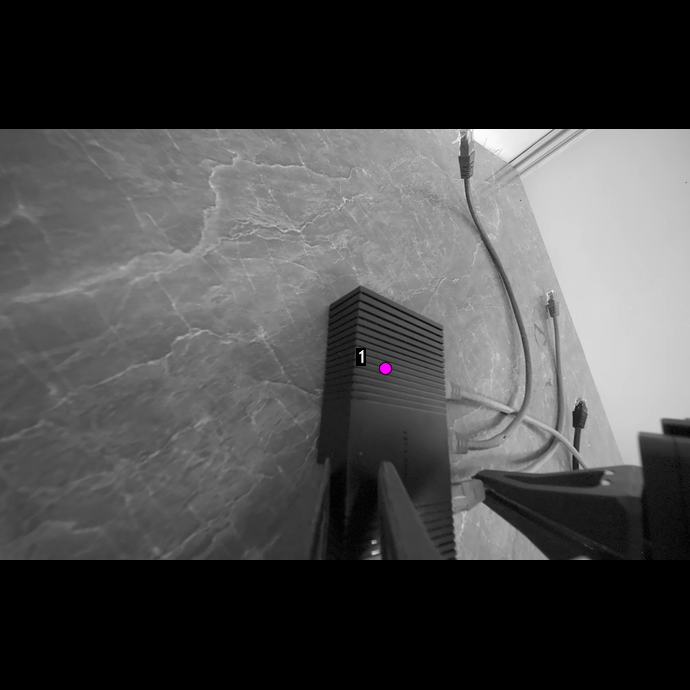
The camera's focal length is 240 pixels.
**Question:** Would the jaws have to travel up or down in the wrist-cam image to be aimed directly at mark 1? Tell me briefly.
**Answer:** Up, in its own frame.

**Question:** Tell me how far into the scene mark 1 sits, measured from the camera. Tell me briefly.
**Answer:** It's about 4.4 inches away.

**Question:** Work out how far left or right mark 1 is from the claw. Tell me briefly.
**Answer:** From here, 0.7 inches right.

